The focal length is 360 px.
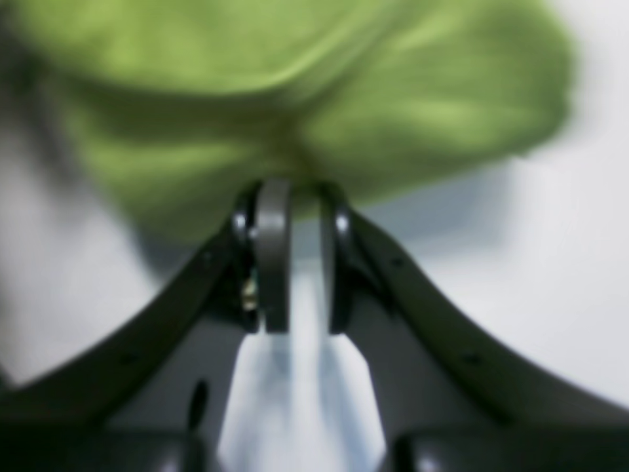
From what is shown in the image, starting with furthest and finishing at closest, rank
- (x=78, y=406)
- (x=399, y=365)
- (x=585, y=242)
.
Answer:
(x=585, y=242) > (x=399, y=365) > (x=78, y=406)

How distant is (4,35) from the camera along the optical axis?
0.169 metres

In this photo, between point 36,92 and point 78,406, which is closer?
point 78,406

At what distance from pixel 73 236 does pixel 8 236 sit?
34 millimetres

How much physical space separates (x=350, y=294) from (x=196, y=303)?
1.59 inches

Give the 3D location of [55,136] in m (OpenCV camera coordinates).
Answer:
(-0.126, -0.048, 0.169)

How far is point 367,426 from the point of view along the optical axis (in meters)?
0.164

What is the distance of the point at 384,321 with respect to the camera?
0.076 metres

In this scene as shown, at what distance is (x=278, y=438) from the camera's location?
0.543 feet

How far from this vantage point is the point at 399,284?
0.250 ft

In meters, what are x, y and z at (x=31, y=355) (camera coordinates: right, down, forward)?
(-0.140, 0.059, 0.171)

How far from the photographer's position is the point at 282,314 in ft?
0.320

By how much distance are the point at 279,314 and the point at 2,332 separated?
165mm

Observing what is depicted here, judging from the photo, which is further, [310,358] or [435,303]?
[310,358]

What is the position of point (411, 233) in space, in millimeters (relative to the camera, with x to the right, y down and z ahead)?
(44, -1, 164)

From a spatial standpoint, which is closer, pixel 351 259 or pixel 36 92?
pixel 351 259

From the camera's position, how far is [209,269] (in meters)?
0.082

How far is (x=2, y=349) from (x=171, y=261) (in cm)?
9.8

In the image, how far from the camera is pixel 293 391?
16.5 centimetres

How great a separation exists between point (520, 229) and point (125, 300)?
0.186 meters

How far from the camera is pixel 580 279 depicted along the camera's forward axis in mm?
161

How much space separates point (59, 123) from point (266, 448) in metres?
0.184

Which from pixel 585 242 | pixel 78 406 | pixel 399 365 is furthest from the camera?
pixel 585 242
